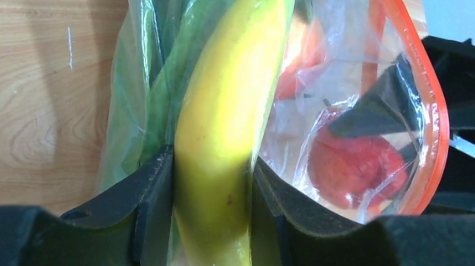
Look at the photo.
> After a horizontal flip of the picture, which one should I tell a viewer is the rightmost, the yellow banana or the red round fruit at (358, 164)?
The yellow banana
> Reading the image from its top edge downward, does the yellow banana come before the red round fruit at (358, 164)?
Yes
> Moving at the same steady speed straight from the camera, which could the gripper reach first, the red round fruit at (358, 164) or the yellow banana?
The yellow banana
> Subtracting the camera distance of the red round fruit at (358, 164) from that of the yellow banana, is the result negative or positive?
Negative
> To start with the rightmost of the two items in the image, which should the arm pick up, the red round fruit at (358, 164) or the yellow banana?
The red round fruit
